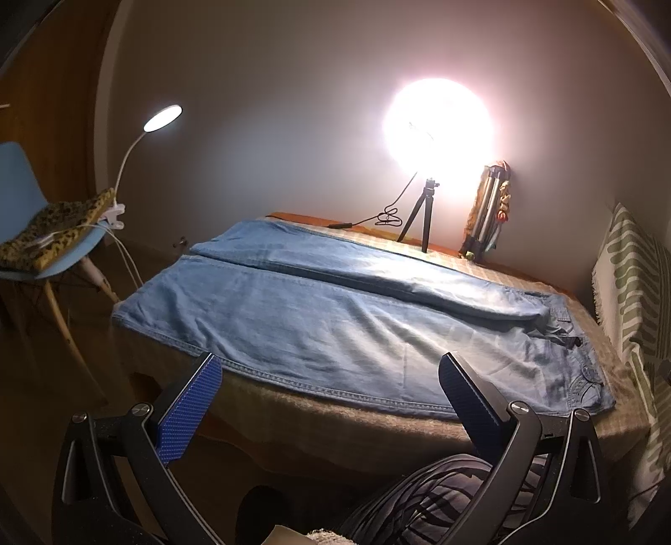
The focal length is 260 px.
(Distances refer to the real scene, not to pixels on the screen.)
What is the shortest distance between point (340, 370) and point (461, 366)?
0.710 feet

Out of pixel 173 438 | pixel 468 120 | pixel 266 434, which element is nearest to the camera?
pixel 173 438

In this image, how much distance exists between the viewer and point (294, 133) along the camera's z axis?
693 mm

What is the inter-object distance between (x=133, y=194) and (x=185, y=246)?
514 mm

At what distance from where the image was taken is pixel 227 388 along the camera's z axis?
26.1 cm

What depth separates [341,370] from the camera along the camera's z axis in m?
0.29

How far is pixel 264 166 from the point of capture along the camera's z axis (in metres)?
0.78

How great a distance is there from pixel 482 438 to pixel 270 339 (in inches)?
11.25

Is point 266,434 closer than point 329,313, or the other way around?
point 266,434

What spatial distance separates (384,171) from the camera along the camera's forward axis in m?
0.67

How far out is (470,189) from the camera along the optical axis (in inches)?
24.32

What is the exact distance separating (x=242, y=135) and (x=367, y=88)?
0.44 m

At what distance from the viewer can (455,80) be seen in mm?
476

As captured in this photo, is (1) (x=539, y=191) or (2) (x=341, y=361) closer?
(2) (x=341, y=361)

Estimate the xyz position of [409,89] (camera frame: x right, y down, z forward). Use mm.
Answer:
(204, -504, 528)

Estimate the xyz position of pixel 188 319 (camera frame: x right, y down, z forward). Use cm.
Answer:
(-20.5, 5.7, 32.3)

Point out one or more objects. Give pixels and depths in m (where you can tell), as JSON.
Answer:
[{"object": "chair", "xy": [25, 185]}, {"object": "desk lamp", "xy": [162, 118], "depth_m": 0.416}]

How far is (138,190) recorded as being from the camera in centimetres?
100.9
